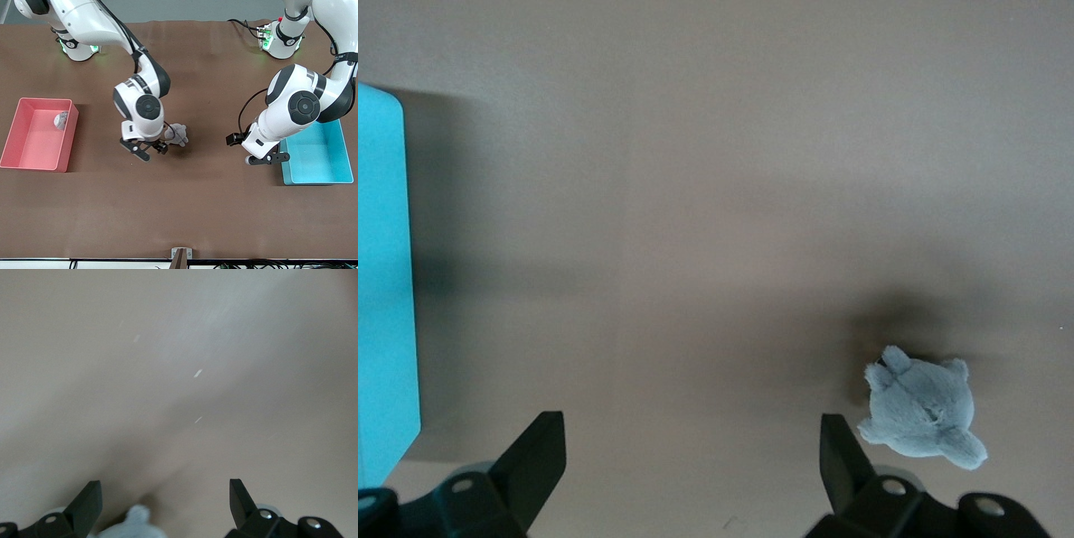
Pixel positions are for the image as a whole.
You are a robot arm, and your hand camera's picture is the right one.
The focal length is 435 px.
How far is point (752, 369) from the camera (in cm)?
42.2
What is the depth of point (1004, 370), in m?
0.45
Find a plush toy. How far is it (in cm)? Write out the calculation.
Location: (923, 410)
Endpoints: (917, 458), (936, 364)
Span in the image = sqrt((936 - 917)^2 + (458 - 364)^2) = 96 px
Actual span: about 8.7 cm
Depth = focal length * actual span / span in the image = 435 * 8.7 / 96 = 39.4 cm
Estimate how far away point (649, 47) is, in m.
0.34
